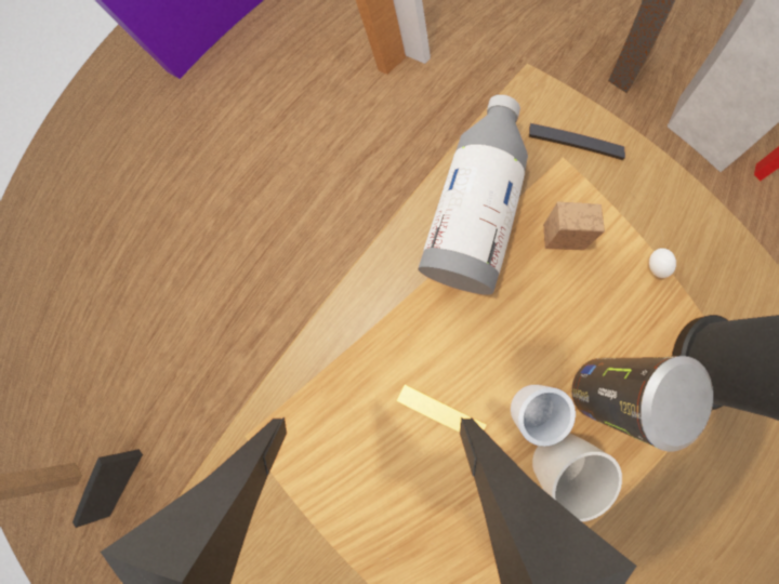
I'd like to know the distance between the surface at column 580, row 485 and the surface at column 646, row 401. 13.9 cm
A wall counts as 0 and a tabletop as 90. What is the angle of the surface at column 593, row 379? 0 degrees
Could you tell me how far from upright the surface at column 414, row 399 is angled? 90 degrees
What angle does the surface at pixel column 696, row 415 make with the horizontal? 0 degrees
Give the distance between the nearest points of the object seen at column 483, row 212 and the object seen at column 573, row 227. 2.9 cm
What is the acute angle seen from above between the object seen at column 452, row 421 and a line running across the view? 27 degrees
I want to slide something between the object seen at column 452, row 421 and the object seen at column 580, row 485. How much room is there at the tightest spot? 5.1 cm
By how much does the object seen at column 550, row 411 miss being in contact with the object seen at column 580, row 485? 0.7 cm
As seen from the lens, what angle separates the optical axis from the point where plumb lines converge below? 14 degrees
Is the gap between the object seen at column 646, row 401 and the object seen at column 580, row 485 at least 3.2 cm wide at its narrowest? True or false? false
